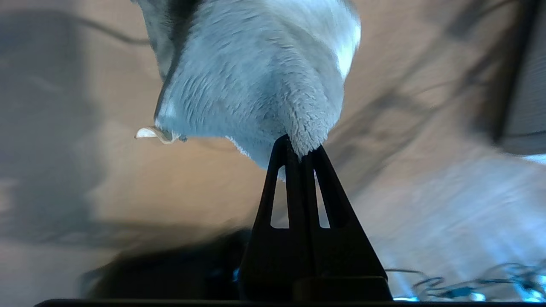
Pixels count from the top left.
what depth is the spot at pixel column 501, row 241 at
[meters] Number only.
0.849
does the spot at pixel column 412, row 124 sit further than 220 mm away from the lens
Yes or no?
Yes
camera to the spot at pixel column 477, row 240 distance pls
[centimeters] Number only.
80.1
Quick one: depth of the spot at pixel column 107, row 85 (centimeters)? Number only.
27.0
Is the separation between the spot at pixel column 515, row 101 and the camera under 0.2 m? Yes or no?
No
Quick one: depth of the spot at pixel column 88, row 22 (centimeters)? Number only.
22.7
